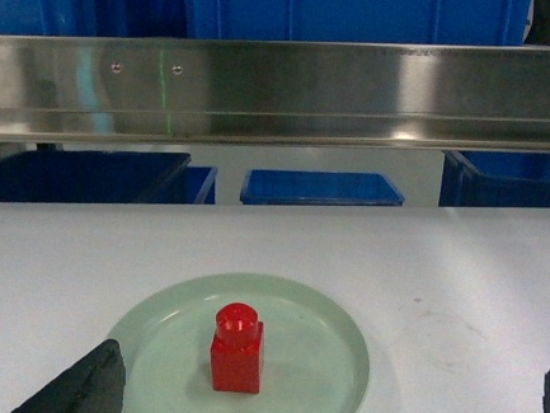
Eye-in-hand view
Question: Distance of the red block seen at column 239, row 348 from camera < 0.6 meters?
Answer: yep

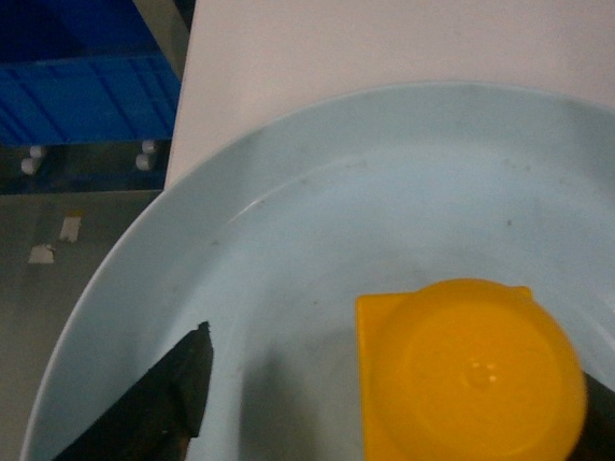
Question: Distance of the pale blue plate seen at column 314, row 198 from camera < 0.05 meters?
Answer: nope

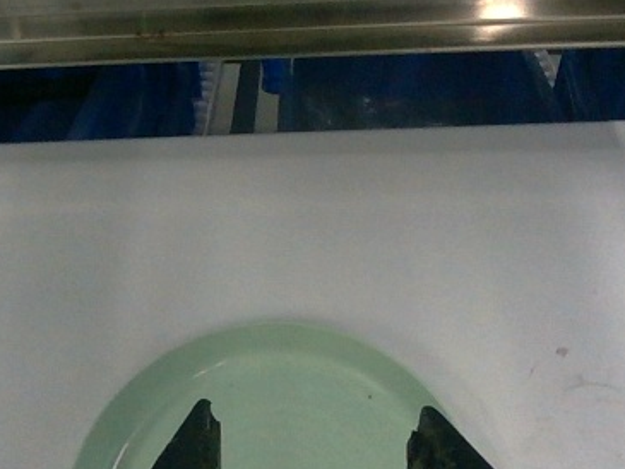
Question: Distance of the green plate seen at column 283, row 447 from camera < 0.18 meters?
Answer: nope

